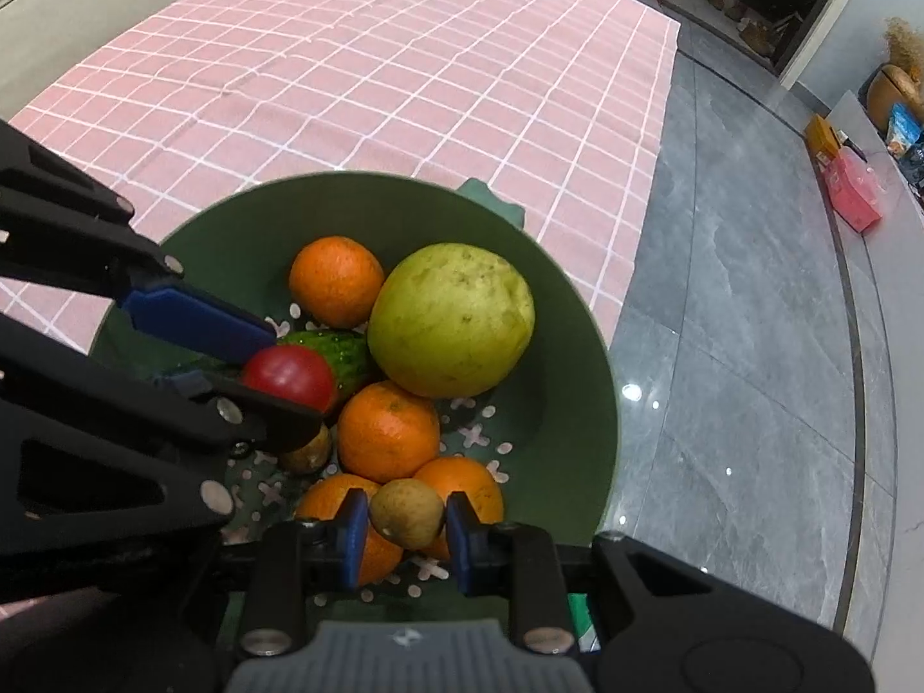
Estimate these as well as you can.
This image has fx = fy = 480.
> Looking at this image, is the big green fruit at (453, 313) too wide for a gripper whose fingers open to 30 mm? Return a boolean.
true
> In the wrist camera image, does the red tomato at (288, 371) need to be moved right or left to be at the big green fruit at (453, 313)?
right
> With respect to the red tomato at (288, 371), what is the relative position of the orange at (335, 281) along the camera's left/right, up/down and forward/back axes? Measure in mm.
6 mm right / 39 mm up / 51 mm forward
